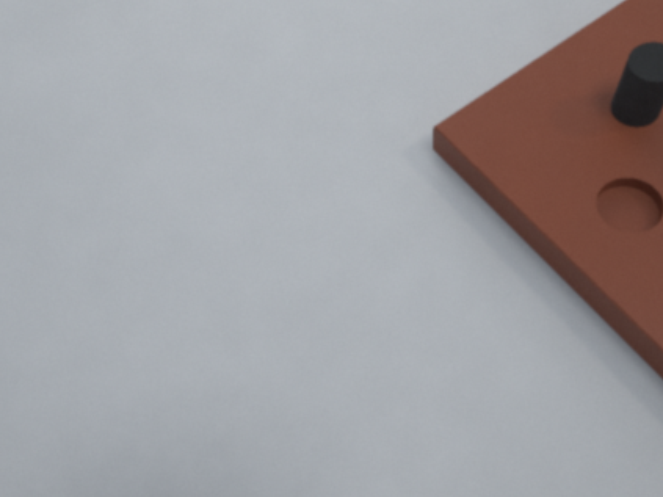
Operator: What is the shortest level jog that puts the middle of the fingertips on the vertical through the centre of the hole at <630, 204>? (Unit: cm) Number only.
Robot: 13
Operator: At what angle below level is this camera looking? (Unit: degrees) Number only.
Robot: 61
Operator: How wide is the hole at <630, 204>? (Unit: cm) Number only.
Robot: 2
